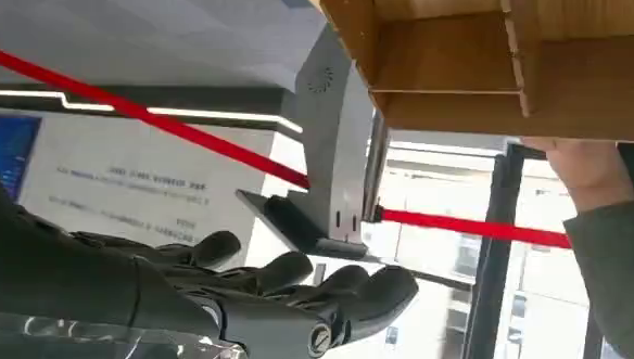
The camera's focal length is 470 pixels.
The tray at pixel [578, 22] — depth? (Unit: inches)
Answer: Around 10.8 inches.
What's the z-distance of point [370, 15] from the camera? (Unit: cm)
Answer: Around 31.7 centimeters.
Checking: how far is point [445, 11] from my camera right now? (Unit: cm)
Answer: Around 30.4 centimeters.
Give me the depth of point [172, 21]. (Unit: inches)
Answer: Around 102.9 inches.
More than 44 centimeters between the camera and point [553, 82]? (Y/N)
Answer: N.
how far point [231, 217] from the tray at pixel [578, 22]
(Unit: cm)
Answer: Around 333.6 centimeters.
